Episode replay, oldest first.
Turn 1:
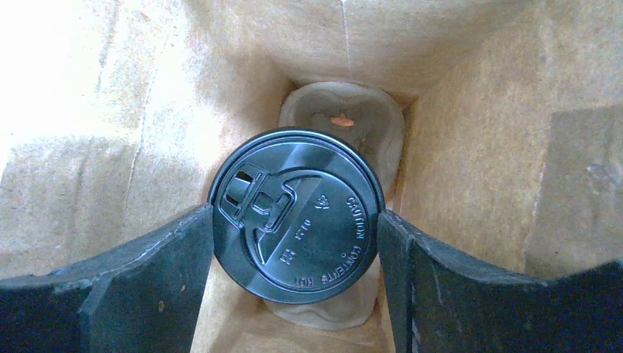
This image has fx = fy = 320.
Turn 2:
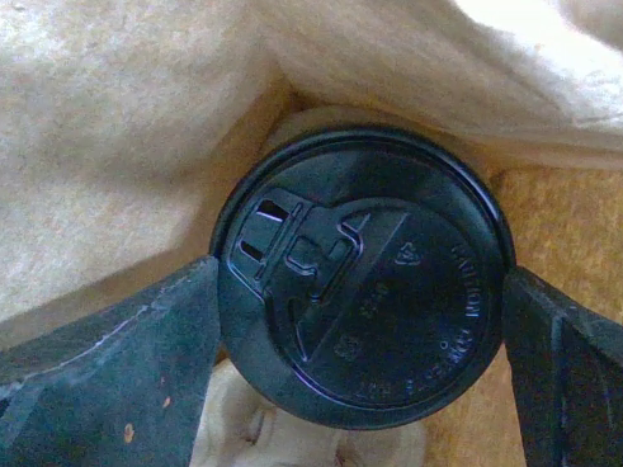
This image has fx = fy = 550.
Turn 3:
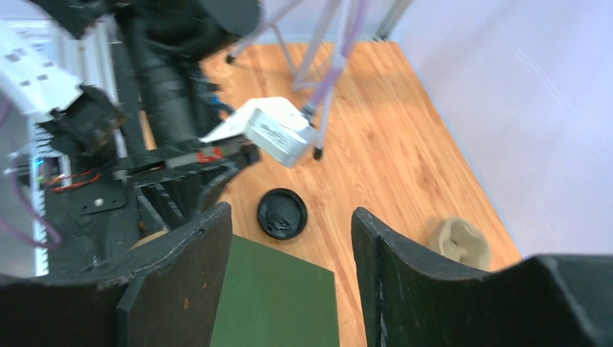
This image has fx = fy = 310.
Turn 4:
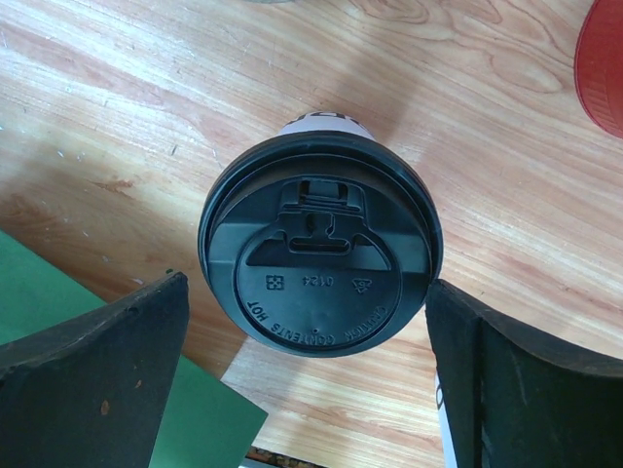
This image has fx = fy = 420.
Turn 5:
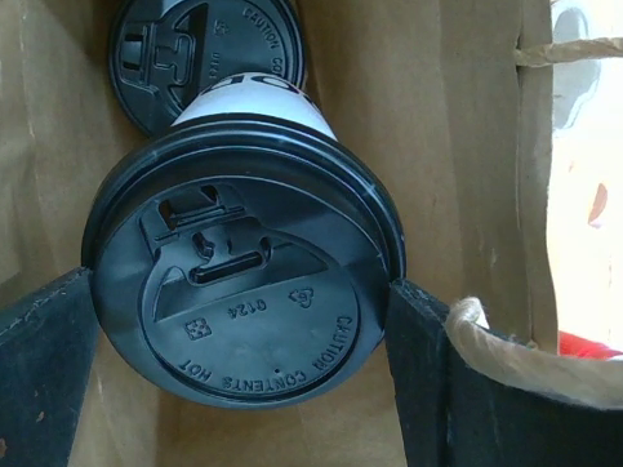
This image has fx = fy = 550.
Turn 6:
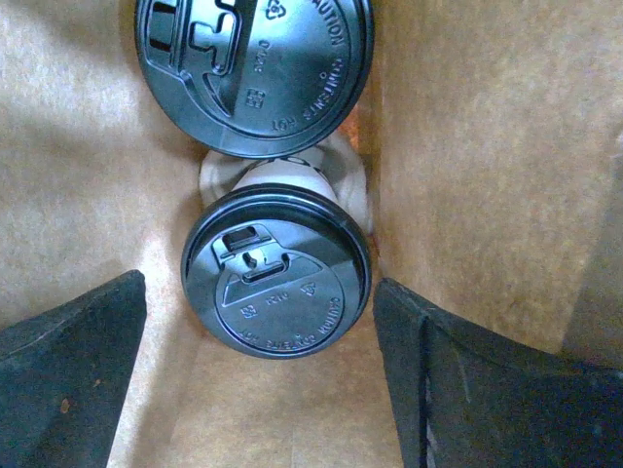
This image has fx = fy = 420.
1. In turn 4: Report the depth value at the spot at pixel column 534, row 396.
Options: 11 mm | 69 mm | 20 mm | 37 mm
69 mm
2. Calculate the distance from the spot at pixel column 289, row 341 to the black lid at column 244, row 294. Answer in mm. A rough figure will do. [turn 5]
19 mm
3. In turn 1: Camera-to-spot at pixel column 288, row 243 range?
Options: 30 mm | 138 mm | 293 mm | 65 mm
138 mm
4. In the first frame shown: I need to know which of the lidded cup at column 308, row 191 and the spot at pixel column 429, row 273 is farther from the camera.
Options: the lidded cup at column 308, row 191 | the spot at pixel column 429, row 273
the lidded cup at column 308, row 191
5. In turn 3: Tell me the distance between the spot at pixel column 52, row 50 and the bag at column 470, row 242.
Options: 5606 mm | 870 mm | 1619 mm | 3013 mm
870 mm
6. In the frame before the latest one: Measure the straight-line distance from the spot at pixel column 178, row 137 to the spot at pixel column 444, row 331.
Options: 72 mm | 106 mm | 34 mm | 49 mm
72 mm
